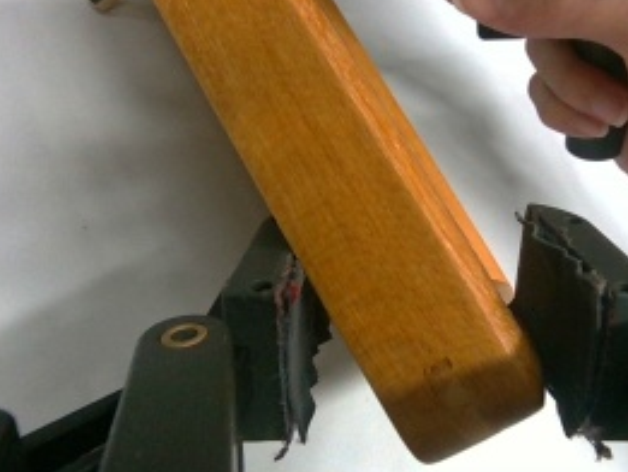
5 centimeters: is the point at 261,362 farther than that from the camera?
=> Yes
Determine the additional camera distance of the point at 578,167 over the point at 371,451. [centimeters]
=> 13.5 centimeters
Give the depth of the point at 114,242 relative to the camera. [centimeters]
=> 14.0 centimeters
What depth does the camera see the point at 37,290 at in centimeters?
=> 12.7 centimeters
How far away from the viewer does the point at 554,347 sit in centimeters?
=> 8.3 centimeters
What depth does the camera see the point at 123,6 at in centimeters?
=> 17.6 centimeters
